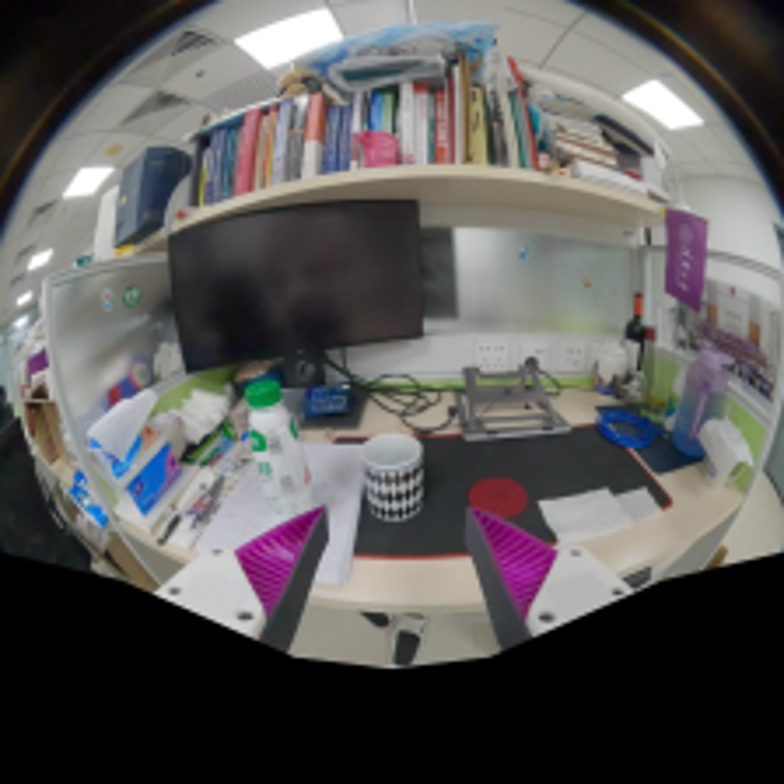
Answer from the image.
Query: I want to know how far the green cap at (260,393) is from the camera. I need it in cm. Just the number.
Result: 30.9
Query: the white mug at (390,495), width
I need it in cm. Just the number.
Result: 7.0
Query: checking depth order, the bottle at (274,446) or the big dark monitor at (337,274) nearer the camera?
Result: bottle
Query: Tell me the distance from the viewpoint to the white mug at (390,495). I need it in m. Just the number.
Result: 0.368
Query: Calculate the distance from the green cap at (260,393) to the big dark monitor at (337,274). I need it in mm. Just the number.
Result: 384
